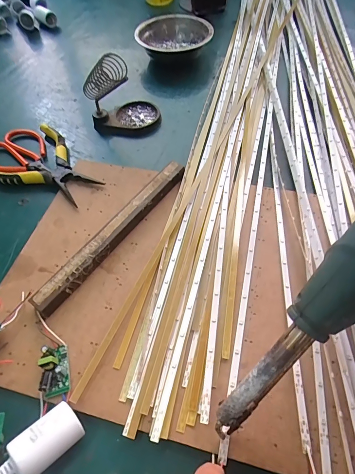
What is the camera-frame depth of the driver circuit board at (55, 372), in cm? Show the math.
Opposite edges: (46, 346), (49, 399)
True size parallel to the image plane ≈ 4.3 cm
Size in pixels = √((49 - 46)² + (399 - 346)²) = 53 px
Focal length ≈ 310 px
Depth = focal length × true size / size in pixels = 310 × 4.3 / 53 = 25.2 cm
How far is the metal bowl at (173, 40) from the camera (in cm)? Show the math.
Opposite edges: (134, 40), (213, 31)
True size parallel to the image plane ≈ 13.2 cm
Size in pixels = √((213 - 134)² + (40 - 31)²) = 80 px
Depth = focal length × true size / size in pixels = 310 × 13.2 / 80 = 51.1 cm
